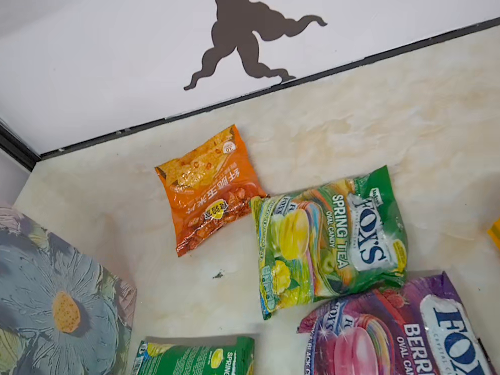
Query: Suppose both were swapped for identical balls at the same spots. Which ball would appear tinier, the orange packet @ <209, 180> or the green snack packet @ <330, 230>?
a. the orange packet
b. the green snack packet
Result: a
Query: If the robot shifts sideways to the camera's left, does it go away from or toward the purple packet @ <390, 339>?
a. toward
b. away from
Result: b
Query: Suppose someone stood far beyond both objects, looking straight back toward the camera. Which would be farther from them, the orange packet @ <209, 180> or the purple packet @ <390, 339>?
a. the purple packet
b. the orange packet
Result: a
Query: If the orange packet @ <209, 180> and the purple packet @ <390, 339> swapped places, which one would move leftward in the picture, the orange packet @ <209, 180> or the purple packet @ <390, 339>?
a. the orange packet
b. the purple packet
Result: b
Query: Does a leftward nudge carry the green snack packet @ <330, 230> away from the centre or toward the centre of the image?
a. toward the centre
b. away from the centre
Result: a
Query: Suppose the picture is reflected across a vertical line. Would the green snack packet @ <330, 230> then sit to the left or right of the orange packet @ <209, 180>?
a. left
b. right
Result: a
